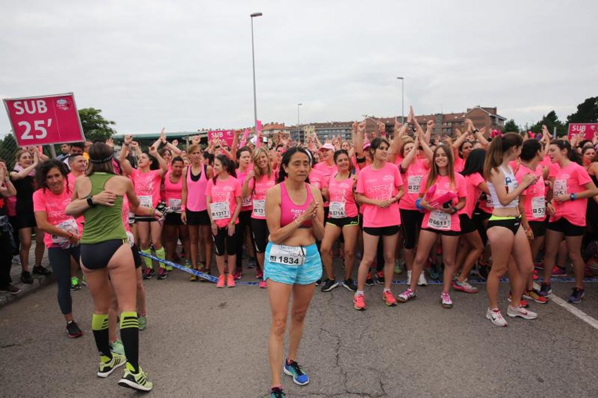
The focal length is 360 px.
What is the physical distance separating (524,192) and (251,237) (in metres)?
4.58

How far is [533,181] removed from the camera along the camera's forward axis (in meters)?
3.86

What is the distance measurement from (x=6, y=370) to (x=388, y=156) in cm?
493

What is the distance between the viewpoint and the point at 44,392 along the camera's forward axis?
10.2 ft

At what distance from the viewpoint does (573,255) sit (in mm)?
4863

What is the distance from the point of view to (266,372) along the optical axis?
331 centimetres

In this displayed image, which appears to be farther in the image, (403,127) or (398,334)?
(403,127)

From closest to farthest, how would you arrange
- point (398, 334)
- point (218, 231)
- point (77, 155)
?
point (398, 334), point (77, 155), point (218, 231)

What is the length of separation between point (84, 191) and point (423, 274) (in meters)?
4.80

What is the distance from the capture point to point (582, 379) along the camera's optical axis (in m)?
3.07

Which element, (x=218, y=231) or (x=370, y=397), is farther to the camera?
(x=218, y=231)

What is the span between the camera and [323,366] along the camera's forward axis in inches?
133

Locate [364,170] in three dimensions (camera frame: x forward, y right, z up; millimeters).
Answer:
(4875, 875, 384)

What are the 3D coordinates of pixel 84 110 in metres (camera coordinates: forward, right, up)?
(64.00, -37.81, 15.66)

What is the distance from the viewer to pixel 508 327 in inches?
161

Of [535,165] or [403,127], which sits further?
[403,127]

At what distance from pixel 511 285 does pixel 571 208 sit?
150cm

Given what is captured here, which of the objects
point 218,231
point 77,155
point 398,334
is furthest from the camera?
point 218,231

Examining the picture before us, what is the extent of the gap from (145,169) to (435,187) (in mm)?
4754

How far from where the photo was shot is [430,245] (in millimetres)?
4789

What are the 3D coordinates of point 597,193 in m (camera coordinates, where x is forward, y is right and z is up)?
(4.91, 4.04, 0.08)

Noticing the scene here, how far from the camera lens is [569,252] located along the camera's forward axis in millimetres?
4906

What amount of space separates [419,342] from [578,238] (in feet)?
9.36
